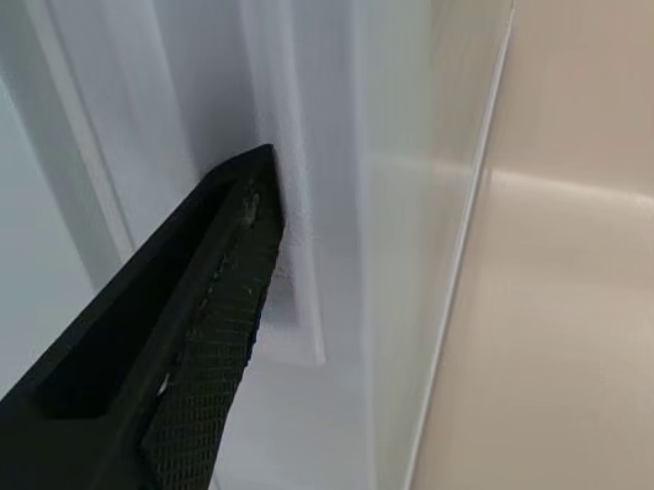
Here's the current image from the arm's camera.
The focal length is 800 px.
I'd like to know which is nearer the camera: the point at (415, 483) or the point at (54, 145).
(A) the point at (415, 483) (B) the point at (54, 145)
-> (B)
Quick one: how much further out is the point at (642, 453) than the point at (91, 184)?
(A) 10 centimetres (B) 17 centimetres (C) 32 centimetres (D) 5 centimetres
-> (B)
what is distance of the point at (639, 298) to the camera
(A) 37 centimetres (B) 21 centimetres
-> (A)
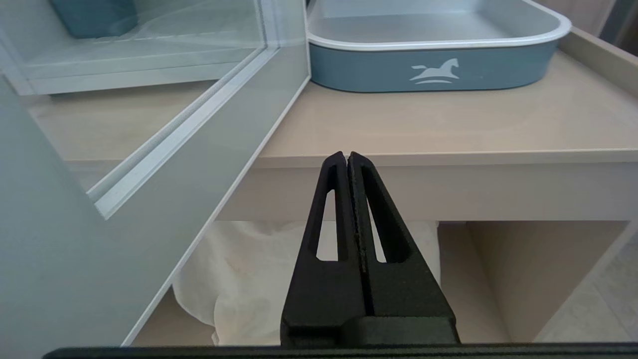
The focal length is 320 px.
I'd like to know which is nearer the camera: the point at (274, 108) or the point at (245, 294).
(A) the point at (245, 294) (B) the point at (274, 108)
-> (B)
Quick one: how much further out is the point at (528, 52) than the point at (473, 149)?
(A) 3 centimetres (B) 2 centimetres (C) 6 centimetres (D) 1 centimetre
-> (C)
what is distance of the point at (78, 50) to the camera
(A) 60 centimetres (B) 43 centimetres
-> (B)
